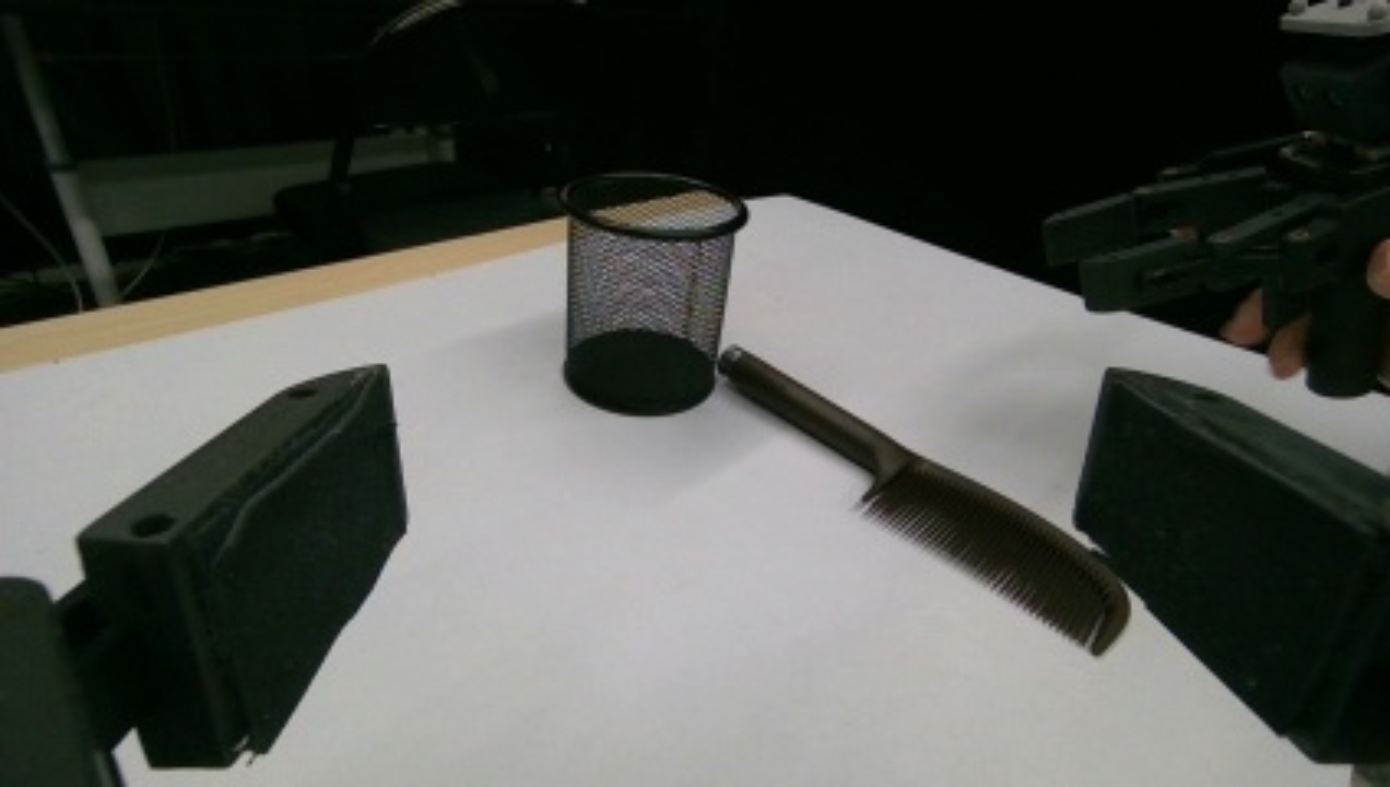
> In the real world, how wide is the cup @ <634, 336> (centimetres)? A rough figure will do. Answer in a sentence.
To fit around the cup @ <634, 336>, the fingers should spread 8 centimetres.
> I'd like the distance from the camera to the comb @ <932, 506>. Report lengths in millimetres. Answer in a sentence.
From where the picture was taken, the comb @ <932, 506> is about 319 millimetres away.
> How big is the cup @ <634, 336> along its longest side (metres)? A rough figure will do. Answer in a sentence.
Measured along its longest side, the cup @ <634, 336> is about 0.13 metres.
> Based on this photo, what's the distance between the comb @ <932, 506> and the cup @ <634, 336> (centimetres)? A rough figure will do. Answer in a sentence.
The cup @ <634, 336> lies at a distance from the comb @ <932, 506> of about 16 centimetres.
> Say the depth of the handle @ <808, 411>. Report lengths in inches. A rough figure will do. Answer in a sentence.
The estimated depth of the handle @ <808, 411> from the camera is 14 inches.
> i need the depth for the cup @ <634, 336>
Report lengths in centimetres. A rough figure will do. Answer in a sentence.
The cup @ <634, 336> lies at roughly 34 centimetres from the camera.
